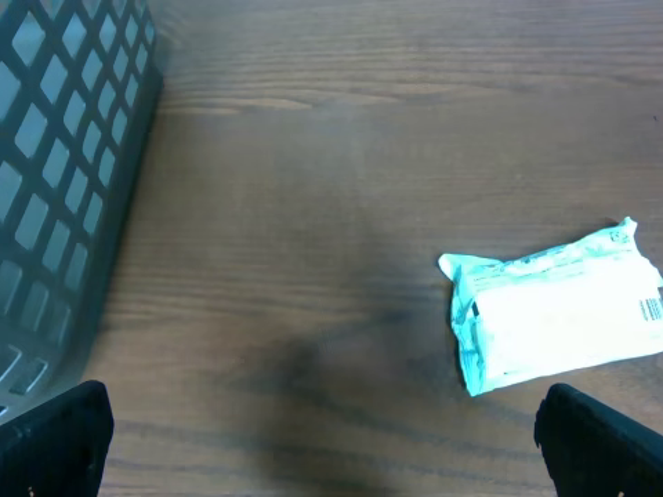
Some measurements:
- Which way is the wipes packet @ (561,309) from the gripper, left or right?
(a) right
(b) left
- (a) right
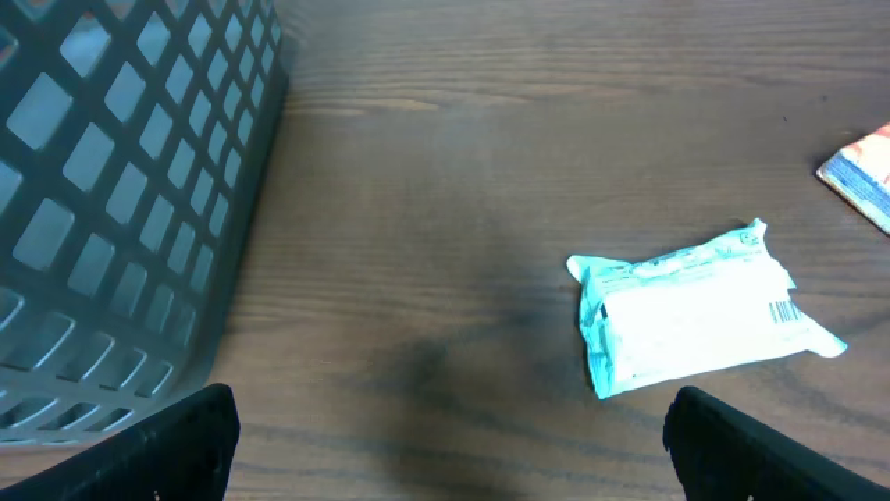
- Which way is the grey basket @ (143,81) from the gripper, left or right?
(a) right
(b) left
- (b) left
